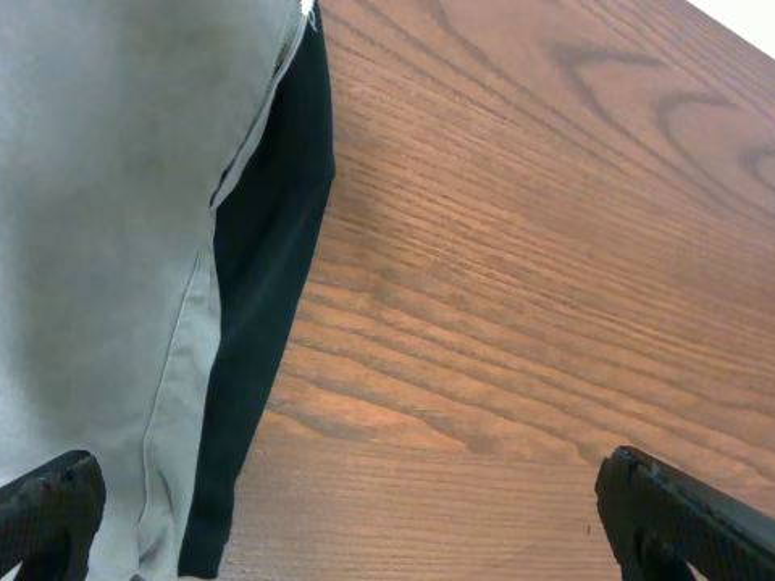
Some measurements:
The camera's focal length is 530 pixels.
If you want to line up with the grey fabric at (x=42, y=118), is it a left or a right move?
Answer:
Going by the photo, left.
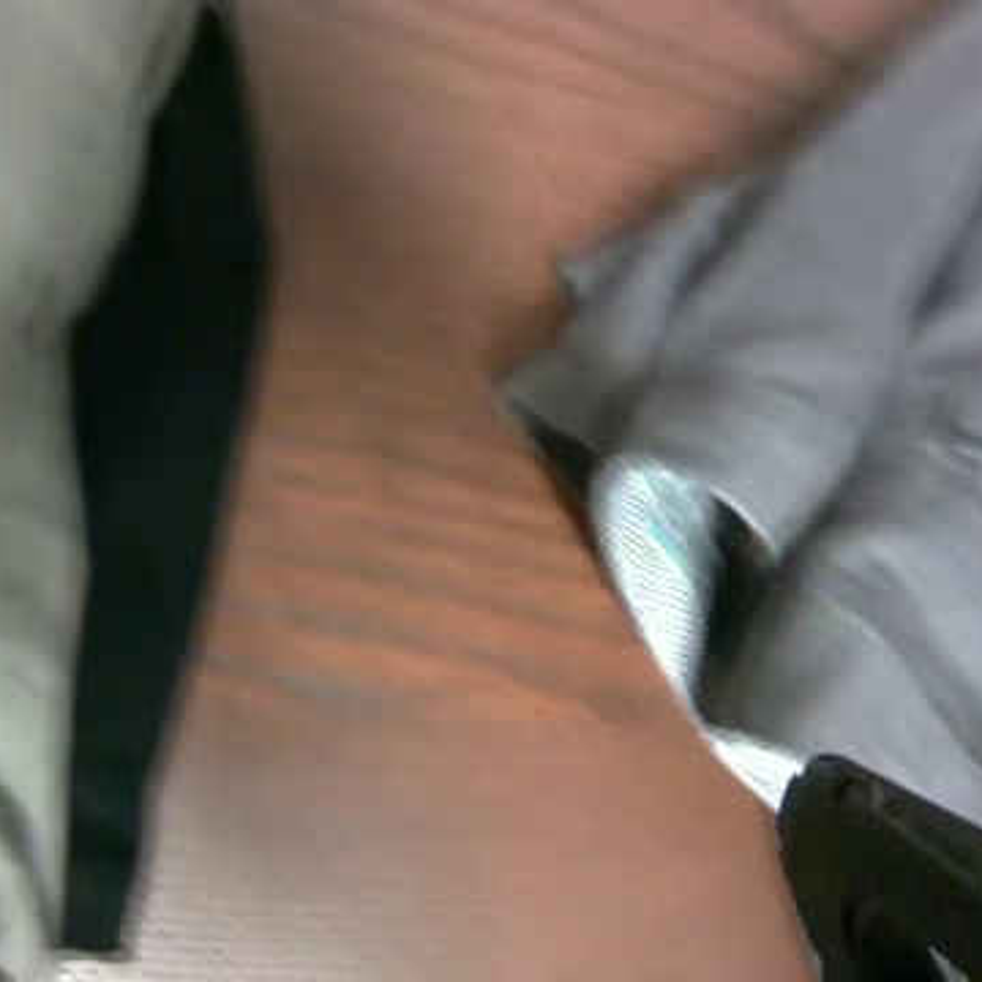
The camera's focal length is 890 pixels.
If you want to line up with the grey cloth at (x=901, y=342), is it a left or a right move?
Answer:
Going by the photo, right.
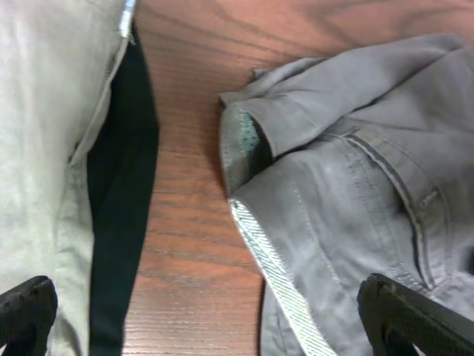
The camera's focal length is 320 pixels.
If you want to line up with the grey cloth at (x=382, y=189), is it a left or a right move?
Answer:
Going by the photo, right.
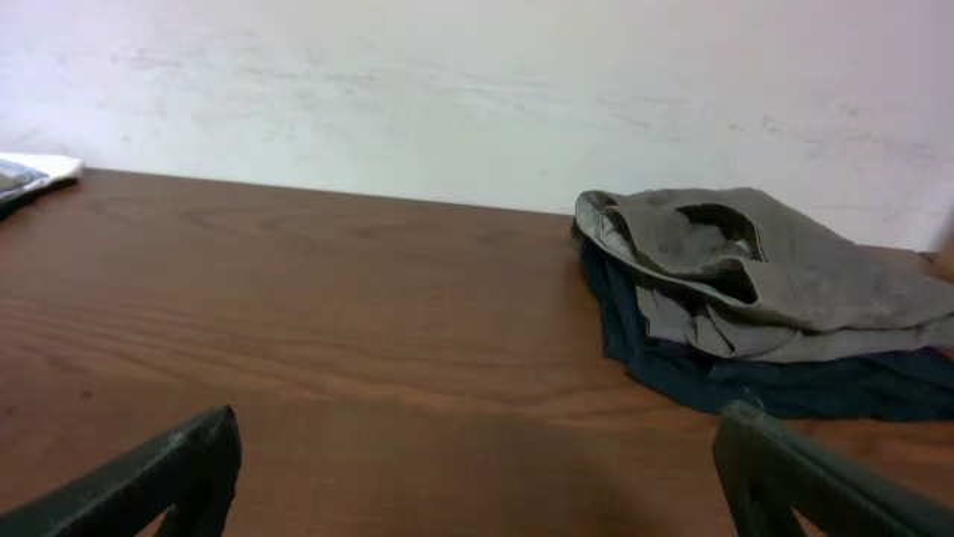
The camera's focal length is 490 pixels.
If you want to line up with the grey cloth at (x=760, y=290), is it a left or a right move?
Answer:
Going by the photo, right.
